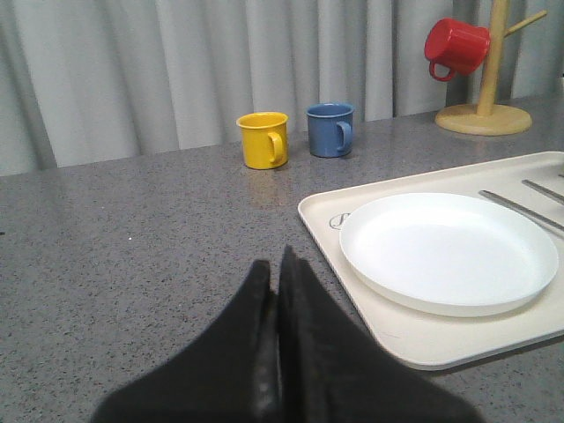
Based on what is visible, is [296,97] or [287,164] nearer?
[287,164]

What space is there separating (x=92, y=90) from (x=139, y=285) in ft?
1.324

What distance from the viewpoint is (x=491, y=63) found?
704mm

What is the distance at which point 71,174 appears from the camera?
688 mm

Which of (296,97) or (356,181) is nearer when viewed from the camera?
(356,181)

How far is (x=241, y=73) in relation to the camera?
73.8 cm

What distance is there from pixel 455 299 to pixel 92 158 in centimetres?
60.9

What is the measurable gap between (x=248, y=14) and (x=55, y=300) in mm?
503

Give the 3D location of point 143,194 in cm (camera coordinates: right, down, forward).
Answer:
(-19.2, 0.3, 59.6)

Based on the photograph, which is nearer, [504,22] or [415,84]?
[504,22]

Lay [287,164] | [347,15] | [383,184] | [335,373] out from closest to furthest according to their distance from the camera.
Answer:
[335,373] < [383,184] < [287,164] < [347,15]

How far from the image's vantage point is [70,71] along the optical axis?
662 mm

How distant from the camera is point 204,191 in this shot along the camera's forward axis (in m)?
0.589

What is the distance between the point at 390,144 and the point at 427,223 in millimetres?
265

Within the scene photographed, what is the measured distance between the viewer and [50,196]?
61.5cm

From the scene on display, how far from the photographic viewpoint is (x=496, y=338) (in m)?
0.312

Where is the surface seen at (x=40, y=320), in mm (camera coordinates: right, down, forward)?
(-208, 110, 374)

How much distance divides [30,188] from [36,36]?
221mm

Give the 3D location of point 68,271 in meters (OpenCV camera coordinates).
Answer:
(-0.215, 0.080, 0.437)

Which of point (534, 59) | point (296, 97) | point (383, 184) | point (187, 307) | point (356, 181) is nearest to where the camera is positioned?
point (187, 307)

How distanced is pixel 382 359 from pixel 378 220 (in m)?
0.400

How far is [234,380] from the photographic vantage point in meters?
0.063

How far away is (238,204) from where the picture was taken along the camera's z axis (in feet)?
1.788
